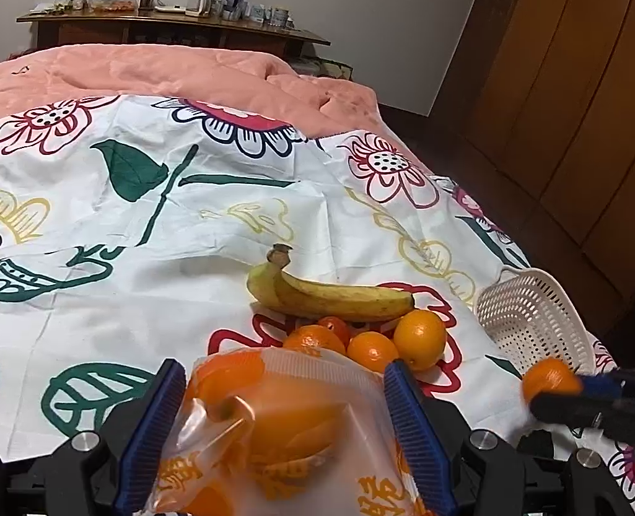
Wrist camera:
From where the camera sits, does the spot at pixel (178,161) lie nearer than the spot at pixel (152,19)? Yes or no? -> Yes
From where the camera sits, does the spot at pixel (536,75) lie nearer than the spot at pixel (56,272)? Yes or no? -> No
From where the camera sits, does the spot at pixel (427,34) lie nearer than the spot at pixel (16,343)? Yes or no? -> No
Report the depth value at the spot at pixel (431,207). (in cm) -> Approx. 59.7cm
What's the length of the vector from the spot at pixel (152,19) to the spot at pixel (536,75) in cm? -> Approx. 225.2cm
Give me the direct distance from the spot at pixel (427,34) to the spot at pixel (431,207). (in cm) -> Approx. 314.8cm
